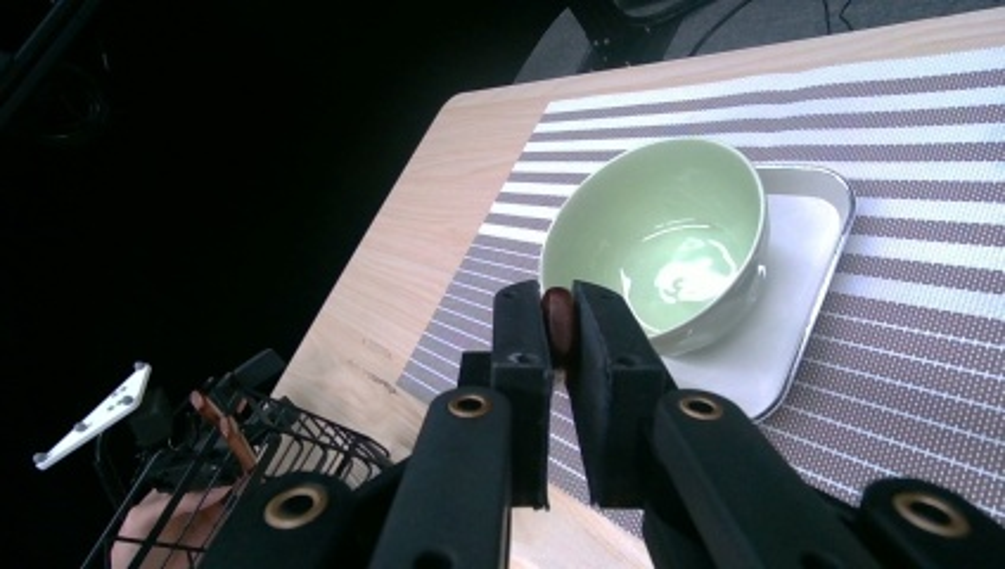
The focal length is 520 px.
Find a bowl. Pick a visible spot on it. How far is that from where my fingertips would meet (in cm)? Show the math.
Where the fingertips would meet: pixel (542, 314), depth ≈ 11.2 cm
Bowl: pixel (657, 231), depth ≈ 31.6 cm
Forward = object depth − fingertip depth = 31.6 − 11.2 = 20.4 cm
Right of the fingertips ≈ 8.7 cm
Down from the fingertips ≈ -3.9 cm
Total distance = √(forward² + right² + down²) = √(20.4² + 8.7² + (-3.9)²) = 22.5 cm
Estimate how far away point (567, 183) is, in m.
0.429
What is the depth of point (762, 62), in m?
0.360
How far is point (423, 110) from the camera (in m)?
1.358
